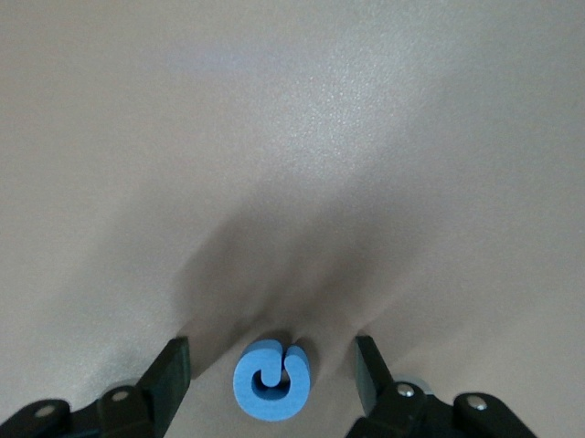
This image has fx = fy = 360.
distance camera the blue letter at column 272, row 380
144 mm
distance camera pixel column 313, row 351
150 mm
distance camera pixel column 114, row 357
152 mm
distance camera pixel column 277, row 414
145 mm
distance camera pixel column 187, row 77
140 mm
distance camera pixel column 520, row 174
141 mm
